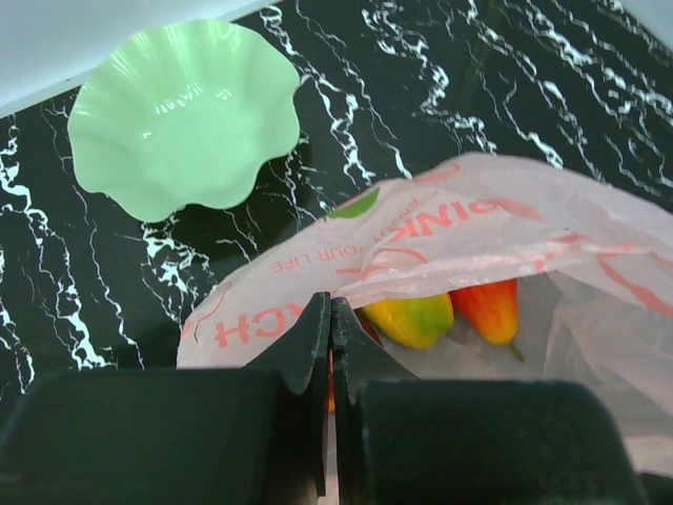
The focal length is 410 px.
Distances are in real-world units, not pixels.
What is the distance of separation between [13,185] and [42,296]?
0.139 m

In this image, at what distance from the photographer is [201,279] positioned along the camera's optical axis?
1.299ft

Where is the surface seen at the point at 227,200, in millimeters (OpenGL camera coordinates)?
(-97, 49, -359)

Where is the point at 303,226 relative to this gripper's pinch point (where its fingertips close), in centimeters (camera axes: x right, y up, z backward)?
(-3.3, 4.9, -26.1)

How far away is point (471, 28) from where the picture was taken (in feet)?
1.601

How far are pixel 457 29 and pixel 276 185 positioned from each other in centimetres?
29.4

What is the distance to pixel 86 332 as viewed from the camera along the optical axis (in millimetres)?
382

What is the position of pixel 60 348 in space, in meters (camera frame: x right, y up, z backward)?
(-0.259, -0.086, -0.378)

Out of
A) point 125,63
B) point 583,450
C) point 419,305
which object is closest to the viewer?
point 583,450

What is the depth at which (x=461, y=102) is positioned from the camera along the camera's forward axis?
1.484 ft

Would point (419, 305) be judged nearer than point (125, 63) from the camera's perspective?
Yes

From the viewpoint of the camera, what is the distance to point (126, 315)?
387 mm

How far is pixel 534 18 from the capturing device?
1.608 feet

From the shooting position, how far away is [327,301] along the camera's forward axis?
139 millimetres

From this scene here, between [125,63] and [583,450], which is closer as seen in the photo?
[583,450]

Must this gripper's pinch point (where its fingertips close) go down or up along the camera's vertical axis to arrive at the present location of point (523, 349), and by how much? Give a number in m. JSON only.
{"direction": "down", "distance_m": 0.062}

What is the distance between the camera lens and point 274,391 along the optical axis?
1.54 inches

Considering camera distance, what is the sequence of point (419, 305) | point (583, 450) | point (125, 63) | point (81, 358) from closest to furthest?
point (583, 450) → point (419, 305) → point (81, 358) → point (125, 63)

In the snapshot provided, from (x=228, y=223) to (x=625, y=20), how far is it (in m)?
0.521

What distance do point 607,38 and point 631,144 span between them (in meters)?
0.146

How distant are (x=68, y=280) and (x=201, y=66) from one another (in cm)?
26.1

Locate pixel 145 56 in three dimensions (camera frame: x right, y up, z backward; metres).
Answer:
(-0.201, 0.209, -0.425)

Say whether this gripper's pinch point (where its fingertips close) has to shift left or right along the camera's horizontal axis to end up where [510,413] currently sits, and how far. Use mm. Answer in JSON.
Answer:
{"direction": "right", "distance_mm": 16}

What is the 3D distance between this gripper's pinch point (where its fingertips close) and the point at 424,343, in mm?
202

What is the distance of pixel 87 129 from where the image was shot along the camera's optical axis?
0.395m

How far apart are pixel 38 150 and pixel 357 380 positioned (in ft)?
1.725

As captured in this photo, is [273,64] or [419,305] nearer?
[419,305]
